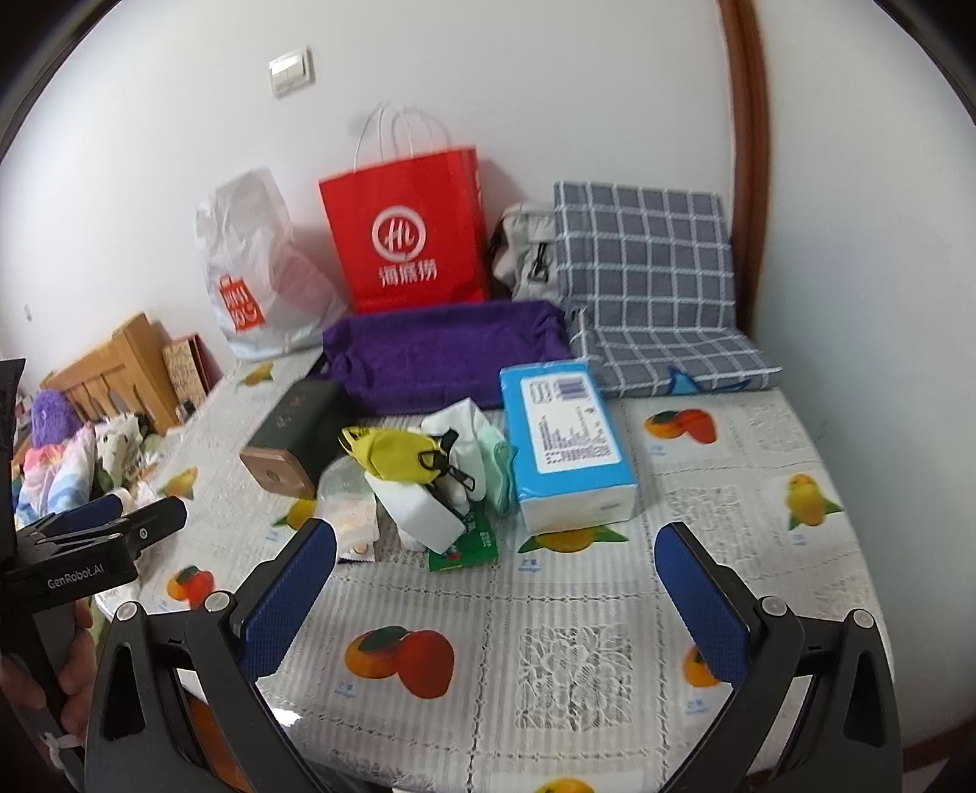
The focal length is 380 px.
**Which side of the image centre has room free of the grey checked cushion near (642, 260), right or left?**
left

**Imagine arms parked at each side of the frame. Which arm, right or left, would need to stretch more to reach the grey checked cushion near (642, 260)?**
left

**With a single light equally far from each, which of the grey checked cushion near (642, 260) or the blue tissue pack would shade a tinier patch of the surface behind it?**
the blue tissue pack

